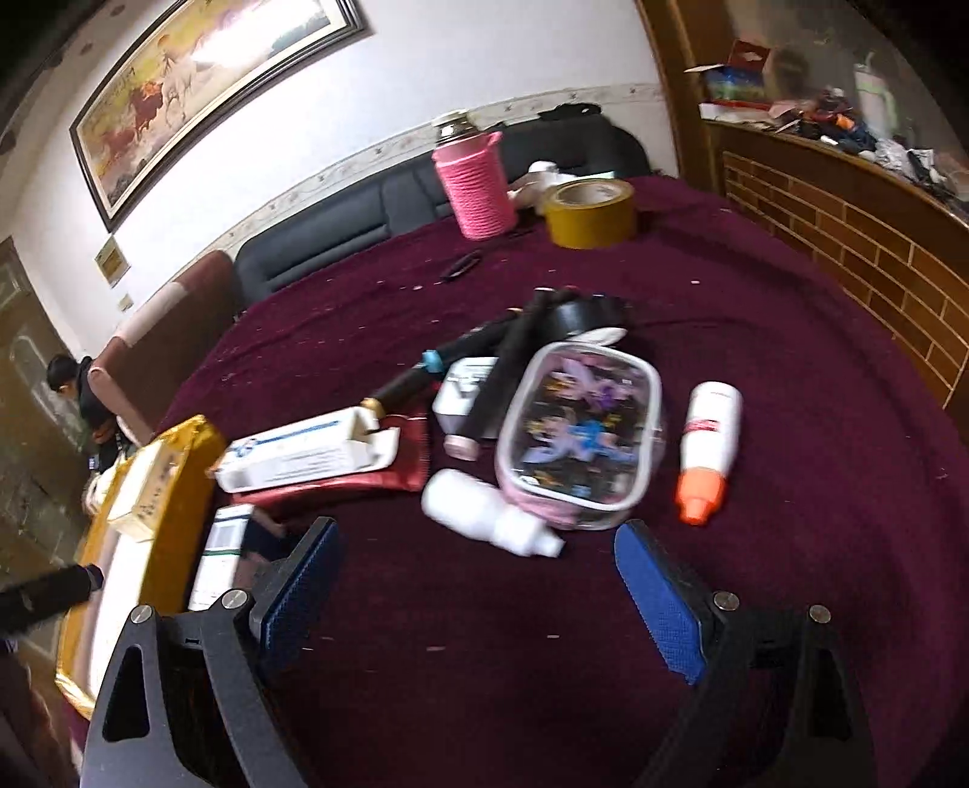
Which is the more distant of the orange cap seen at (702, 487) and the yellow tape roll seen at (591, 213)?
Farther: the yellow tape roll
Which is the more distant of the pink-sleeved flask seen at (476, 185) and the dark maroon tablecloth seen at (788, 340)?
Farther: the pink-sleeved flask
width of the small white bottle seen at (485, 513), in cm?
Somewhere near 2.3 centimeters.
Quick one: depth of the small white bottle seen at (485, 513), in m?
I'd estimate 0.162 meters.
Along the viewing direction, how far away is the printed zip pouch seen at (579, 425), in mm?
168 millimeters or so.
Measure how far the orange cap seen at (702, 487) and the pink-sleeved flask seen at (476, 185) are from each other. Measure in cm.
Roughly 43.0 centimeters.
